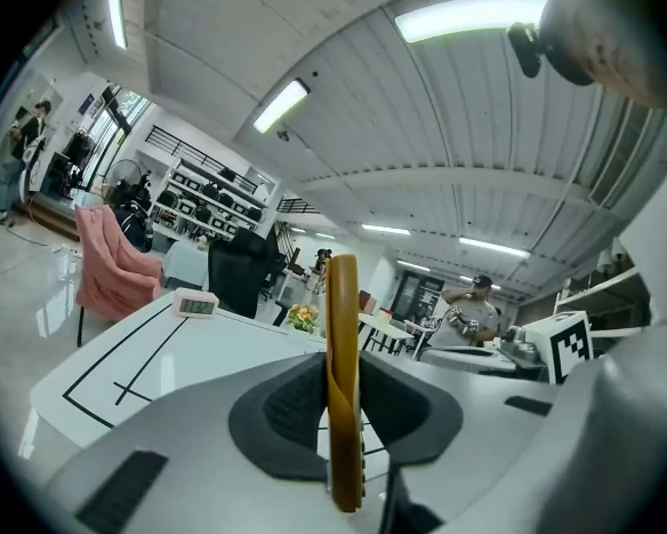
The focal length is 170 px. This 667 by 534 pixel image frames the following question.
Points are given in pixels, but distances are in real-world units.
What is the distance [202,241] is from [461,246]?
5.279m

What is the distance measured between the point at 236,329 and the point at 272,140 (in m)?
3.423

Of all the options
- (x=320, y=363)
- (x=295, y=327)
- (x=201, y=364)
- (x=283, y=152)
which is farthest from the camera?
(x=283, y=152)

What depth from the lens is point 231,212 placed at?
287.4cm

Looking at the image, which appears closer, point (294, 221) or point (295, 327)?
point (295, 327)

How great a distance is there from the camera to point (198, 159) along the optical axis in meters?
2.894

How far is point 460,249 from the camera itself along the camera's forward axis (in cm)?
362.3

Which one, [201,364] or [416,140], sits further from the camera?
[416,140]

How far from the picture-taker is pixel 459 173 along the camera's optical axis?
5.523ft

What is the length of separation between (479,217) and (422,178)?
4.358 feet

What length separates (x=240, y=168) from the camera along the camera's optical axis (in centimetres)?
364.2

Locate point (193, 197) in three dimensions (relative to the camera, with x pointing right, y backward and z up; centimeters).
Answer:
(-241.5, -241.5, 121.0)

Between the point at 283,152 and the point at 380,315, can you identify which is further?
the point at 283,152

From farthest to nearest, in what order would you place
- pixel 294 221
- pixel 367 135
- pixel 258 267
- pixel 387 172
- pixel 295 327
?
pixel 294 221
pixel 387 172
pixel 367 135
pixel 258 267
pixel 295 327

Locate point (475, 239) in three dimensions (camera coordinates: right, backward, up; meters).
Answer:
(2.444, -2.428, 0.492)

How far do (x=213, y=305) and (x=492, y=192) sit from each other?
120.45 inches

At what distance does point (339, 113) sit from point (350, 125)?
20.4cm

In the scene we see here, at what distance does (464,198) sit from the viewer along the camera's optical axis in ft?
7.075

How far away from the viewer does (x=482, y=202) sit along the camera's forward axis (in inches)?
79.18

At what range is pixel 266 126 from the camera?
1859 millimetres

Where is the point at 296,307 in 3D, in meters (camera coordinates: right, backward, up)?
(-0.138, -0.621, -0.148)

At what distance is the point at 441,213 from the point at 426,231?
0.969 metres

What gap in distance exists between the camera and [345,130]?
2.008 meters
